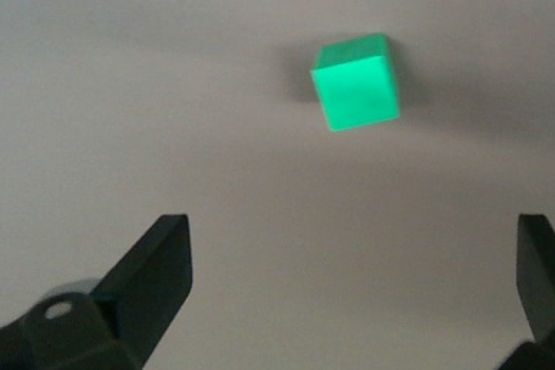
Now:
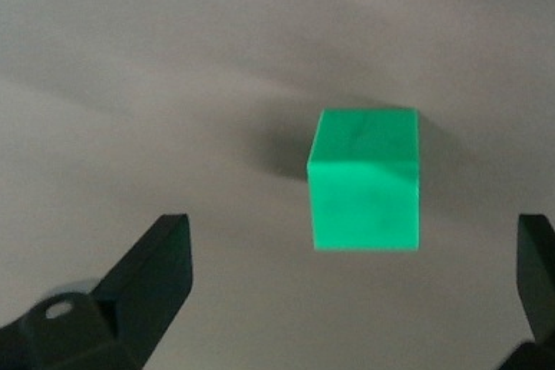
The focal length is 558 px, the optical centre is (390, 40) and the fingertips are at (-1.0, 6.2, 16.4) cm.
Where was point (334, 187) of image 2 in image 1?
[334, 83]
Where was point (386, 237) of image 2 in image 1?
[376, 112]
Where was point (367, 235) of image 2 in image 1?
[363, 115]
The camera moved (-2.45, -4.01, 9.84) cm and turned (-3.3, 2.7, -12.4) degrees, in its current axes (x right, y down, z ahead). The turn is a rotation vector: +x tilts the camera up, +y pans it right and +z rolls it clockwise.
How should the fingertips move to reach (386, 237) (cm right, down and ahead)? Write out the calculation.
In image 1: (376, 112)
Lens distortion: small
Without the rotation = (376, 112) rotated by (3.3, -2.7, 12.4) degrees = (338, 72)
Shift in y = 72 − 237 = -165 px
Pixels from centre = 72 − 40 = 32 px
Depth = (focal length × move down − pixels from centre × move ahead) / shift = (558 × (-4.01) − 32 × 9.84) / (-165) = (-2237.58 − 314.88) / (-165) = -2552.46 / (-165) = 15.5 cm
Right of the camera = (x − centre x) × depth / focal length = (386 − 390) × 15.5 / 558 = -0.1 cm
Down from the camera = (y − centre y) × depth / focal length = (237 − 40) × 15.5 / 558 = 5.5 cm
Offset = (right, down, depth) − fingertips = (-0.1, 5.5, 15.5) − (-1.0, 6.2, 16.4) = (0.9, -0.7, -0.9) cm
If I closed now, would that point be between the fingertips? yes
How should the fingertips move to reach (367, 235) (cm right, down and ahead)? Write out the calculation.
In image 1: (363, 115)
Lens distortion: small
Without the rotation = (363, 115) rotated by (3.3, -2.7, 12.4) degrees = (325, 73)
Shift in y = 73 − 235 = -162 px
Pixels from centre = 73 − 40 = 33 px
Depth = (focal length × move down − pixels from centre × move ahead) / shift = (558 × (-4.01) − 33 × 9.84) / (-162) = (-2237.58 − 324.72) / (-162) = -2562.3 / (-162) = 15.8 cm
Right of the camera = (x − centre x) × depth / focal length = (367 − 390) × 15.8 / 558 = -0.7 cm
Down from the camera = (y − centre y) × depth / focal length = (235 − 40) × 15.8 / 558 = 5.5 cm
Offset = (right, down, depth) − fingertips = (-0.7, 5.5, 15.8) − (-1.0, 6.2, 16.4) = (0.3, -0.7, -0.6) cm
If I closed now, would that point be between the fingertips? yes
